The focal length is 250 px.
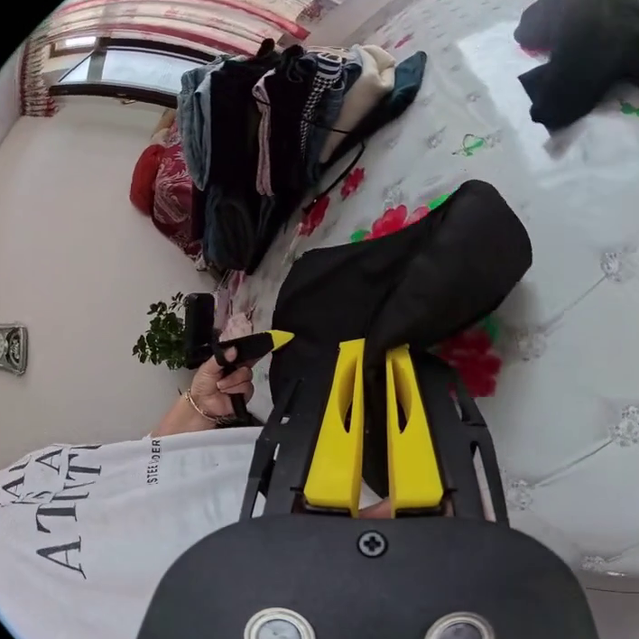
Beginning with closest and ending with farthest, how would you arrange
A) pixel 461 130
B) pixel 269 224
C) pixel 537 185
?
pixel 537 185 → pixel 461 130 → pixel 269 224

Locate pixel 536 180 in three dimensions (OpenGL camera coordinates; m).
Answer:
(0.226, 0.164, -0.189)

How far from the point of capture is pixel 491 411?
189 mm

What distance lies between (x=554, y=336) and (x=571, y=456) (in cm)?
10.5

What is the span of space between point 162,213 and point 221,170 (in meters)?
1.08

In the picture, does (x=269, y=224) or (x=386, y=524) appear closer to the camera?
(x=386, y=524)

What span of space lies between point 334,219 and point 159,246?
151.4 cm

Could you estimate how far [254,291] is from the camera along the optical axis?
963 mm

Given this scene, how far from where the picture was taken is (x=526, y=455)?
14.8 cm

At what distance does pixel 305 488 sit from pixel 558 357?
223 millimetres

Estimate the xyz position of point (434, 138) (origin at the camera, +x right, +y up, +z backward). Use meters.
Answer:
(0.175, 0.309, -0.338)

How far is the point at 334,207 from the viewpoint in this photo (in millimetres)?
570

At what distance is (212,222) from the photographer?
795 mm

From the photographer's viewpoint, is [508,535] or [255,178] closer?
[508,535]

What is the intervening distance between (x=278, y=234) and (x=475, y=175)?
71.8 cm

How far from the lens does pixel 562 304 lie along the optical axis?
15.4cm

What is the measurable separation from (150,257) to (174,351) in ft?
2.53

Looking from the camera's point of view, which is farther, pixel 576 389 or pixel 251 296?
pixel 251 296

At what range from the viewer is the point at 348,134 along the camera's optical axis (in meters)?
0.55

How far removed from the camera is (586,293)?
13.6 centimetres

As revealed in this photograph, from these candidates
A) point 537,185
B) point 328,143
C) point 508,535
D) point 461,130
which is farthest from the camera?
point 328,143

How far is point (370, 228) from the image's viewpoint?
0.43m

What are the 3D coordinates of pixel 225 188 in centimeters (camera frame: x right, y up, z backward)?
(-28.0, 37.8, -67.1)
